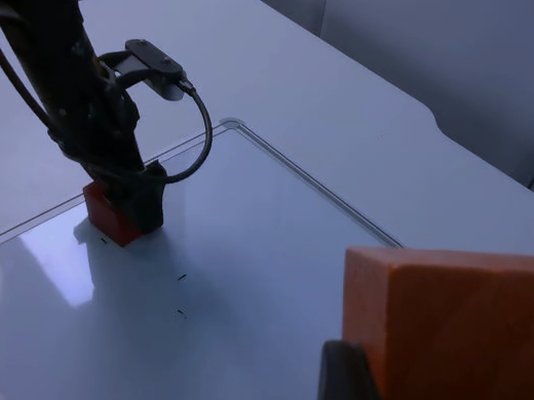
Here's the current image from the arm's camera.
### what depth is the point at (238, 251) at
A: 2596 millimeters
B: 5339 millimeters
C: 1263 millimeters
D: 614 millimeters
D: 614 millimeters

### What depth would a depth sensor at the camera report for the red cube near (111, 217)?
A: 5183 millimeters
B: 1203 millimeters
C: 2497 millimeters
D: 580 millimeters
D: 580 millimeters

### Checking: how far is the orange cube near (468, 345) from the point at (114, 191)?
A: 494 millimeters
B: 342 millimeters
A: 494 millimeters

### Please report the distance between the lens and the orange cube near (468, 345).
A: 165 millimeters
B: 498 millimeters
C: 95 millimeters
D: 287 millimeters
C: 95 millimeters

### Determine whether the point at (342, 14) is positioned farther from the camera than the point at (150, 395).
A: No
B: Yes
B: Yes

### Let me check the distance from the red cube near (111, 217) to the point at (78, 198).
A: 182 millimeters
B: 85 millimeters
B: 85 millimeters

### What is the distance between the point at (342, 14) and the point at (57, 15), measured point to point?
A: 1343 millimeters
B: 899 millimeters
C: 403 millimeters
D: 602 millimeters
D: 602 millimeters

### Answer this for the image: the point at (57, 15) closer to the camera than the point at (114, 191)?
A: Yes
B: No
A: Yes

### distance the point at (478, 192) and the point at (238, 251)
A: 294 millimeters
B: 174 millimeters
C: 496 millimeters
A: 294 millimeters

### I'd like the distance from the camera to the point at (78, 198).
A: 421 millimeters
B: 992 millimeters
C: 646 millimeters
C: 646 millimeters

